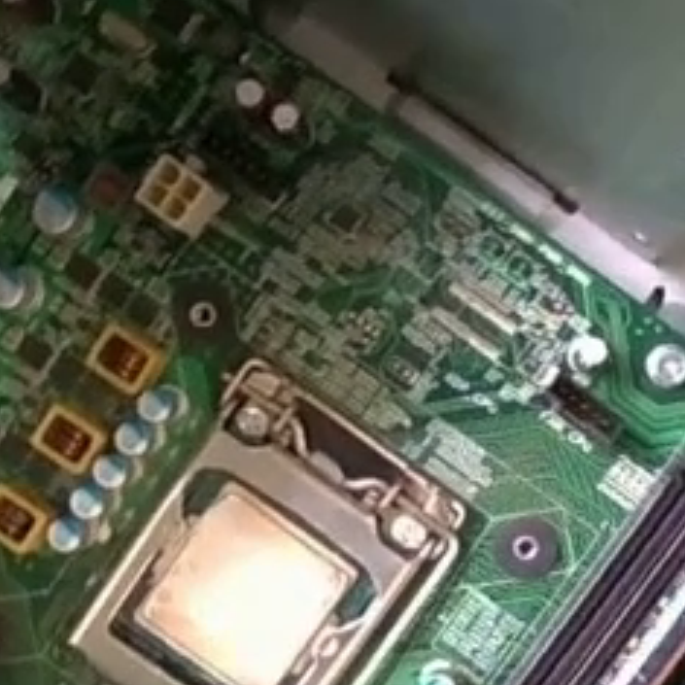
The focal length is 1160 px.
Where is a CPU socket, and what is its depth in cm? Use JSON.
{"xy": [298, 549], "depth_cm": 21.5}
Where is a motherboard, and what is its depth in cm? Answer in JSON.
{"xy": [182, 517], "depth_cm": 21.6}
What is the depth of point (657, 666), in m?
0.20
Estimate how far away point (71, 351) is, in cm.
21.7
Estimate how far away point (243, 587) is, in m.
0.22
